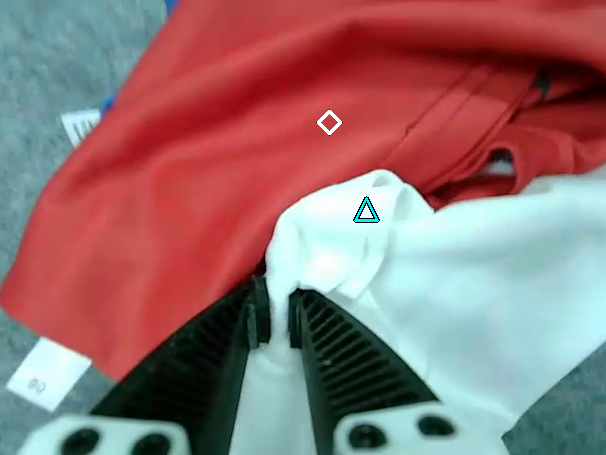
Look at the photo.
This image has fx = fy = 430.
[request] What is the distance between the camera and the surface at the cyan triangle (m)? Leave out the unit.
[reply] 0.135
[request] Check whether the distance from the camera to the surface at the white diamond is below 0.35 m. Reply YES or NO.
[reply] YES
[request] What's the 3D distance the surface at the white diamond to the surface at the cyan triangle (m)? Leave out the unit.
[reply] 0.034
